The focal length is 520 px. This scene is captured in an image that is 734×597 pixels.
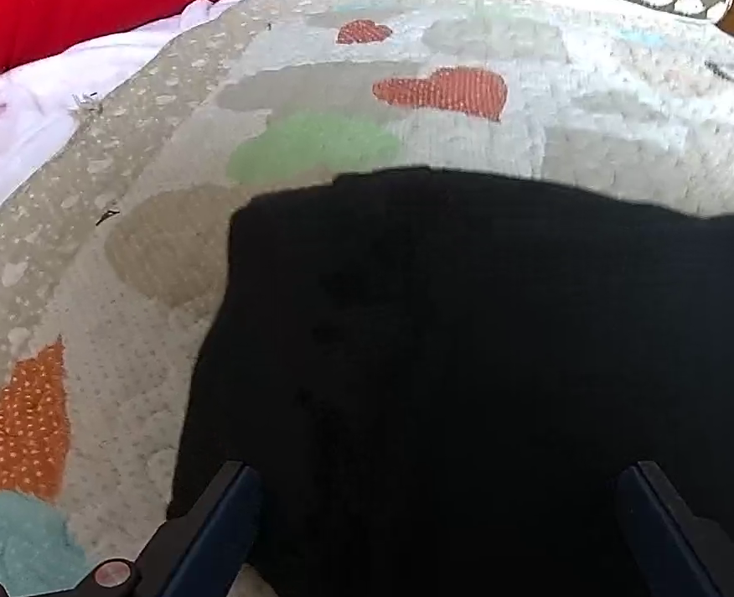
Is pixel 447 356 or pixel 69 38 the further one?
pixel 69 38

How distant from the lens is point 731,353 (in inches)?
5.14

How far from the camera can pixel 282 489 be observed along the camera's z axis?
0.114 m

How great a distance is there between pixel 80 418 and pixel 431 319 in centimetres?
12.7

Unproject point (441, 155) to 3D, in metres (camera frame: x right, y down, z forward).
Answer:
(0.037, -0.075, 0.262)

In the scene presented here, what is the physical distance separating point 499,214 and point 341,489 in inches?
3.90

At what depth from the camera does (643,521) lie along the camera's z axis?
86 millimetres

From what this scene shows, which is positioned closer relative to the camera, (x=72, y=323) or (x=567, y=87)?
(x=72, y=323)

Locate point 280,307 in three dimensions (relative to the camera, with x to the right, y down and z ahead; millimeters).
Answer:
(-24, 2, 144)

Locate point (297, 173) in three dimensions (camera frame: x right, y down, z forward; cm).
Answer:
(-3.6, -6.3, 25.7)

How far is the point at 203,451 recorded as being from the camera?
0.124m

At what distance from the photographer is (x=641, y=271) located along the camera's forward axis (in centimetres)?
14.8

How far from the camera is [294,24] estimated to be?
420mm

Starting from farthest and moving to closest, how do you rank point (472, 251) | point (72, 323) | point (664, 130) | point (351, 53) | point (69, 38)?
1. point (69, 38)
2. point (351, 53)
3. point (664, 130)
4. point (72, 323)
5. point (472, 251)

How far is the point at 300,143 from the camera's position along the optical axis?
0.920 ft

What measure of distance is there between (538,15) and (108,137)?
40.8cm

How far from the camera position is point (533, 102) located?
31.2cm

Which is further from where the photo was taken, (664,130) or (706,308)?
(664,130)

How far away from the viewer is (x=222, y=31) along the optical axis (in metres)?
0.429

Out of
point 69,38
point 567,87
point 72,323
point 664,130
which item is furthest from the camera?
point 69,38

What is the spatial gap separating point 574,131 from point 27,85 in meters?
0.552

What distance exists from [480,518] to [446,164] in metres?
0.190

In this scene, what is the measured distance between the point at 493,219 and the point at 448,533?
0.097 m
